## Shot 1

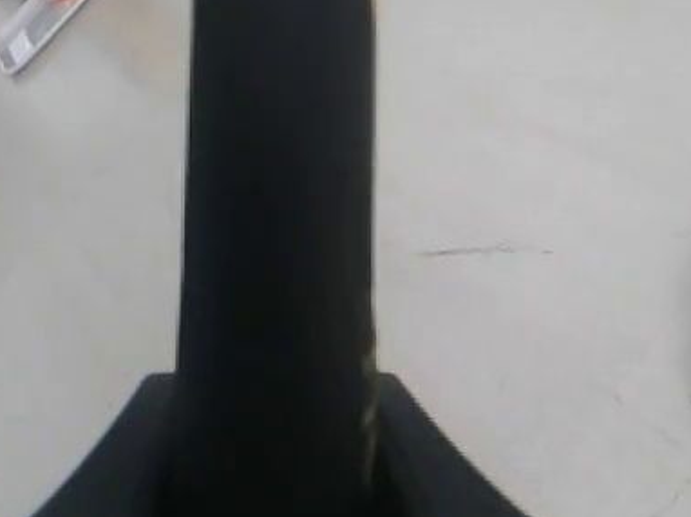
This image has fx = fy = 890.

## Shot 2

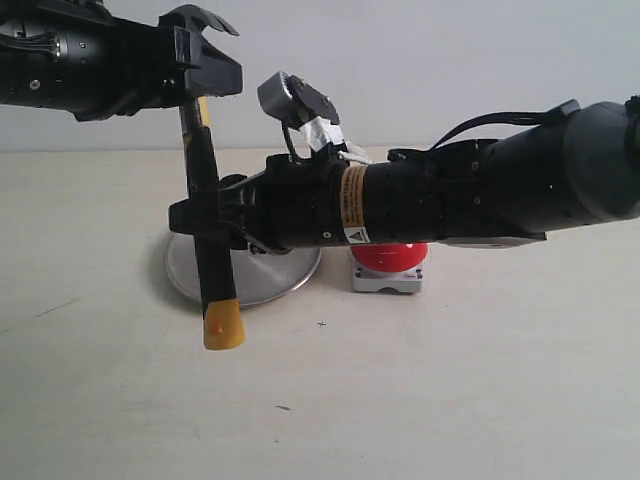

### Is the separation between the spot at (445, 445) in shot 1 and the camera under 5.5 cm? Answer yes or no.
no

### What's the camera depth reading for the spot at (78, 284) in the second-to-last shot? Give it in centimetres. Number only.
62.5

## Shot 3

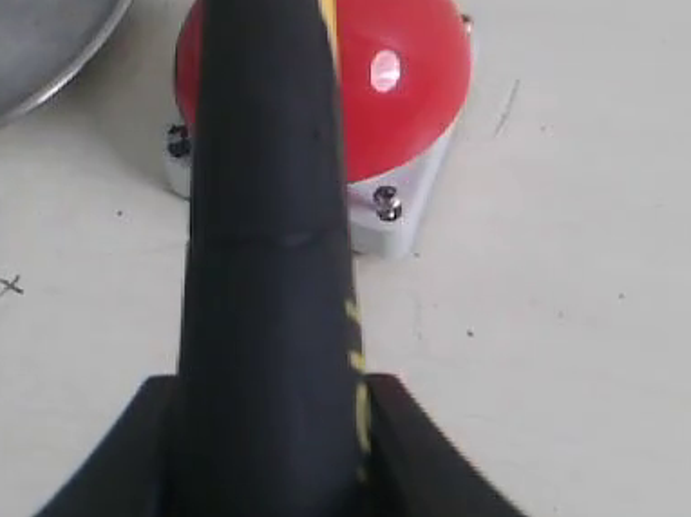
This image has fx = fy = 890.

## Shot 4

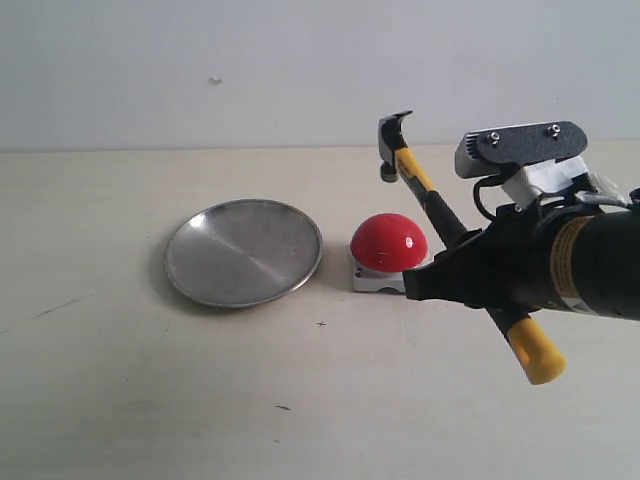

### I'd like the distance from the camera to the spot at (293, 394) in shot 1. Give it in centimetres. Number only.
8.3

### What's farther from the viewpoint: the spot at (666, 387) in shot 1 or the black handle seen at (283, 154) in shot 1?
spot at (666, 387) in shot 1

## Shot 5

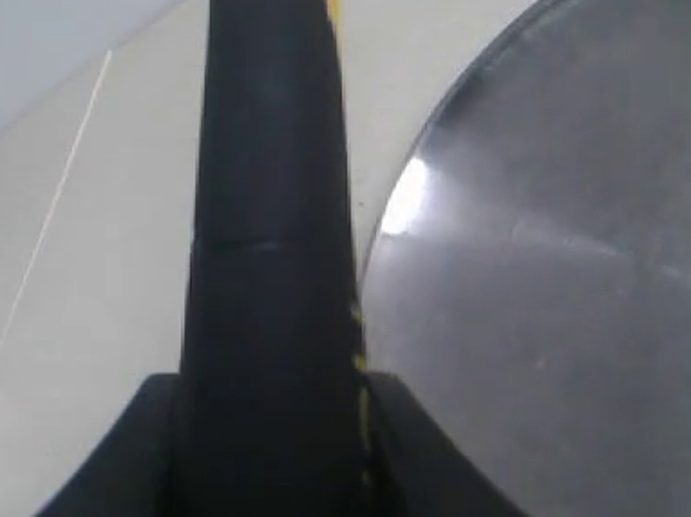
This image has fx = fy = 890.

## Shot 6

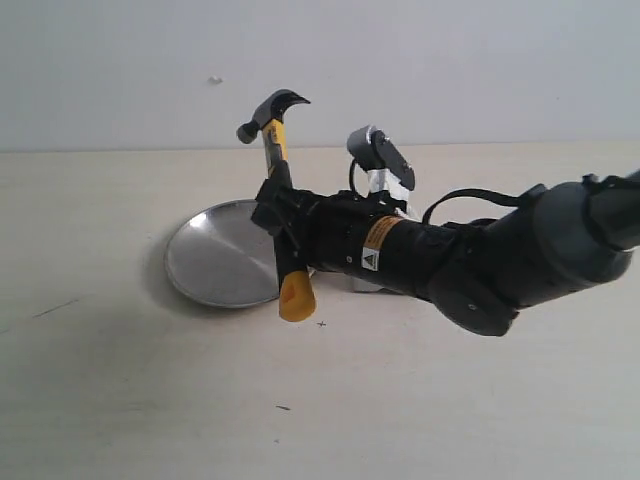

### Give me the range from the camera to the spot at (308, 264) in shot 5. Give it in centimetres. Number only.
9.7

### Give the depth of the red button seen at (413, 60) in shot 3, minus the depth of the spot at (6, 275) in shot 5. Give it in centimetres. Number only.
-55.3

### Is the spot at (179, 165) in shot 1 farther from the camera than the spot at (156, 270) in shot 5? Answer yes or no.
yes

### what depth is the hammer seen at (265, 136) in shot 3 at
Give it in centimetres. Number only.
10.2

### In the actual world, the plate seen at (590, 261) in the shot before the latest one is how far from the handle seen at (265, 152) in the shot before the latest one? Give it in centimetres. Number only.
18.5

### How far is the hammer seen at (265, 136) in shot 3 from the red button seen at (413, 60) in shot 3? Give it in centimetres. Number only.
16.6

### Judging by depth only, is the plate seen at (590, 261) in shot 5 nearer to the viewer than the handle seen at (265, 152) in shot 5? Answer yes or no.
no

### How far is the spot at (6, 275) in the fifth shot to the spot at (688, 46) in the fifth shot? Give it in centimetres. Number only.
69.2

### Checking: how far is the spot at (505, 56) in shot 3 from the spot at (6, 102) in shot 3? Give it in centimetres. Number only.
18.5

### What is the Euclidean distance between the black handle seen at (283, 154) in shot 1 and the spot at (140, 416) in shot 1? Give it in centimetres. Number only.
4.0

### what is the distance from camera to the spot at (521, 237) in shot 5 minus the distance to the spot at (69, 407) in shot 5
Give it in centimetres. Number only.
-27.3

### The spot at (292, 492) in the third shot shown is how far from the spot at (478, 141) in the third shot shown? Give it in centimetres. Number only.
24.5

